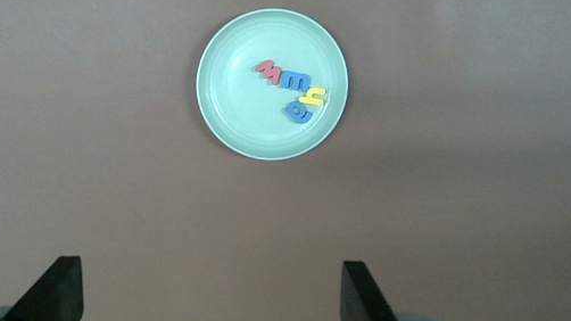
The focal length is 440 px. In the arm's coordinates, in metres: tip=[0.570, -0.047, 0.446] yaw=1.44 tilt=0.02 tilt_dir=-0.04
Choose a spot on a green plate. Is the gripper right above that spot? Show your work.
Green plate: pixel (237, 100)
Spot straight below the gripper: (232, 126)
Offset right in the picture ≈ 0.007 m
Offset up in the picture ≈ 0.035 m
Picture right, in the arm's axes = (cos(yaw), sin(yaw)) = (cos(1.44), sin(1.44)) = (0.130, 0.991)
Picture up, in the arm's axes = (-sin(yaw), cos(yaw)) = (-0.991, 0.130)
Move = offset right × picture right + offset up × picture up = 0.007 × (0.130, 0.991) + 0.035 × (-0.991, 0.130) = (-0.034, 0.011) m
New position = tip + move = (0.570, -0.047) + (-0.034, 0.011) = (0.536, -0.036) m
Distance to move = √((-0.034)² + 0.011²) = 0.036 m
Lined up (within 0.02 m)? 0.036 ≥ 0.02, so no
